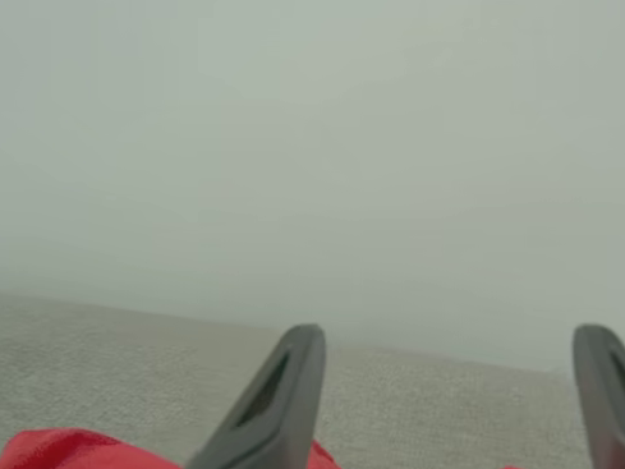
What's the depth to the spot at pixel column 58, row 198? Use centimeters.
74.9

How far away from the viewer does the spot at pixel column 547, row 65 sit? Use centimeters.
52.2

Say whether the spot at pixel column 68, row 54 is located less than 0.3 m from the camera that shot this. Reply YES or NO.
NO

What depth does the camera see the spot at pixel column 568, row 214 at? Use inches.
21.5

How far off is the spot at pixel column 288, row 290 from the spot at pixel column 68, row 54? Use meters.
0.315

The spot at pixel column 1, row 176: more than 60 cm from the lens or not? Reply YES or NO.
YES

